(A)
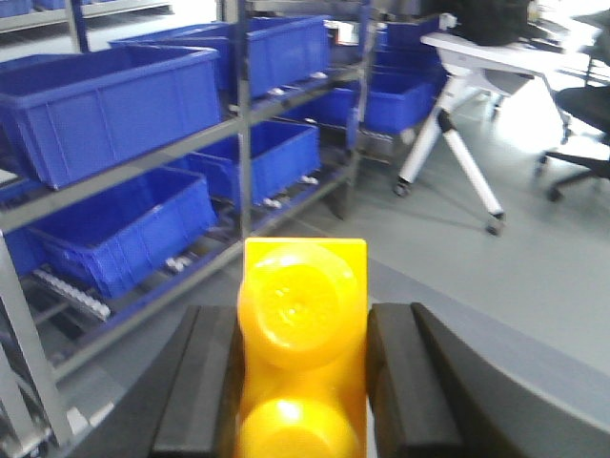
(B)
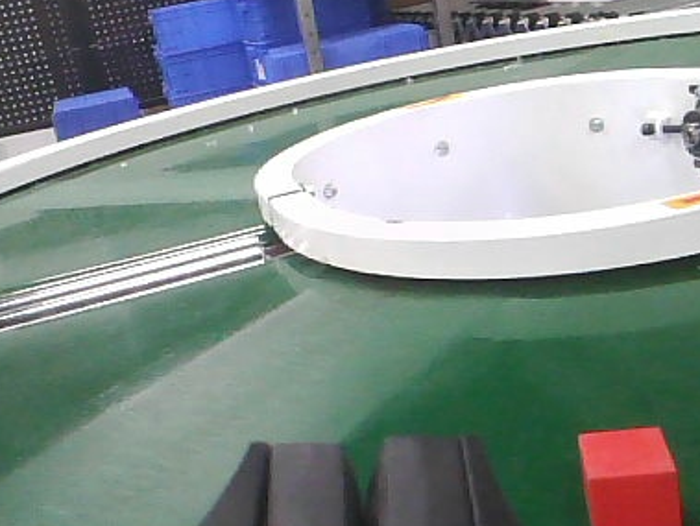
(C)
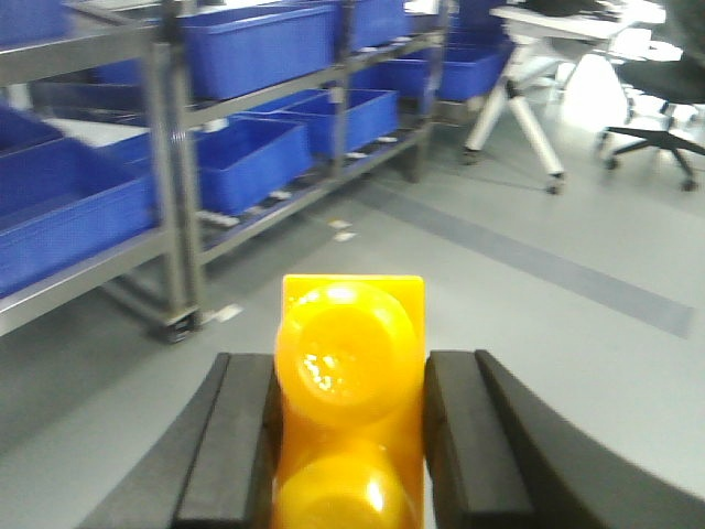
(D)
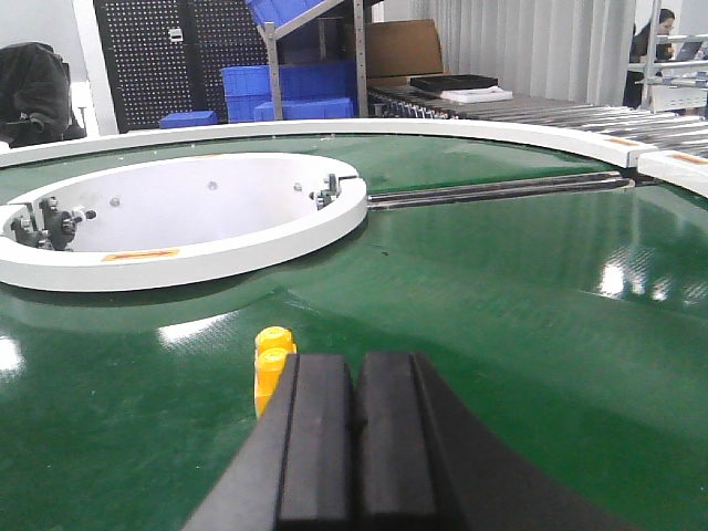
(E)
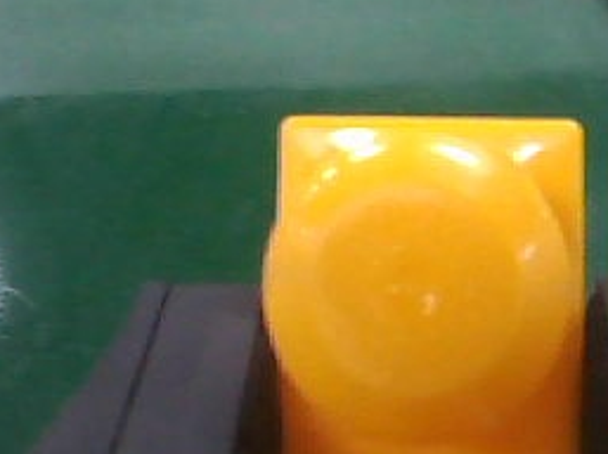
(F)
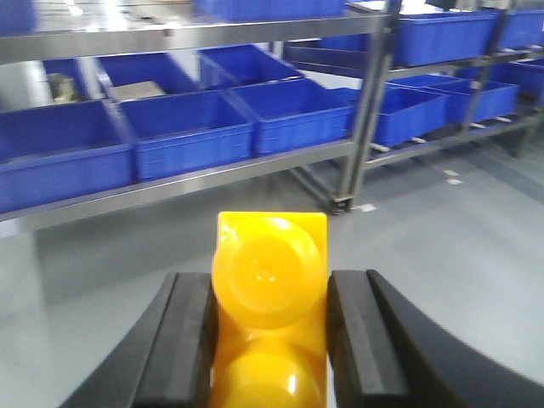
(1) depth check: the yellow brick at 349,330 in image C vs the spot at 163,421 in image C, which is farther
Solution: the spot at 163,421 in image C
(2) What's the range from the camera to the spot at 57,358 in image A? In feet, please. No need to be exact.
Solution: 3 ft
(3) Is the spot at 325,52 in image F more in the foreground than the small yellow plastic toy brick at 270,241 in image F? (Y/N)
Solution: N
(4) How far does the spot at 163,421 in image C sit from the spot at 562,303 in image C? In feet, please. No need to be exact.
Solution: 4 ft
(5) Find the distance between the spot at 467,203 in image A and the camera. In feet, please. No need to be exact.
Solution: 7 ft
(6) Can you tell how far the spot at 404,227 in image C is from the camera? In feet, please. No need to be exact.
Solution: 7 ft
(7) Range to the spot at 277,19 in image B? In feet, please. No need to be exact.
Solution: 10 ft
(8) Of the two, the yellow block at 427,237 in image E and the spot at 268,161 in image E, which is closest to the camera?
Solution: the yellow block at 427,237 in image E
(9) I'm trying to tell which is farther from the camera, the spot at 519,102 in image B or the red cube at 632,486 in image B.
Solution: the spot at 519,102 in image B
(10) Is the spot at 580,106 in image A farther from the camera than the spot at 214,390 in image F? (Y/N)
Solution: Y
